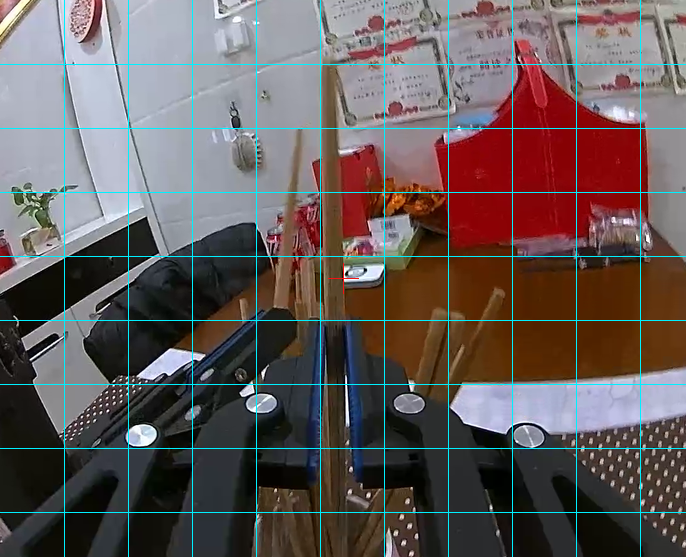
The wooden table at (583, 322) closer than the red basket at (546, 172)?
Yes

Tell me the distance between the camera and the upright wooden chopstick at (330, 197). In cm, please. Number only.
15.6

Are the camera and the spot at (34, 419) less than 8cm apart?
No

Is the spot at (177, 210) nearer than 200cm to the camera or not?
Yes

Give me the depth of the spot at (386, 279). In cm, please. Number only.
67.1

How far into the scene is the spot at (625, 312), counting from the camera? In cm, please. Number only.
40.4

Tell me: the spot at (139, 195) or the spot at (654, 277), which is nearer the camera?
spot at (654, 277)

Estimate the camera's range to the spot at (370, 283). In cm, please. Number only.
66.1

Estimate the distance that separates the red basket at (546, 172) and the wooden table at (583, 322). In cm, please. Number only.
29.7

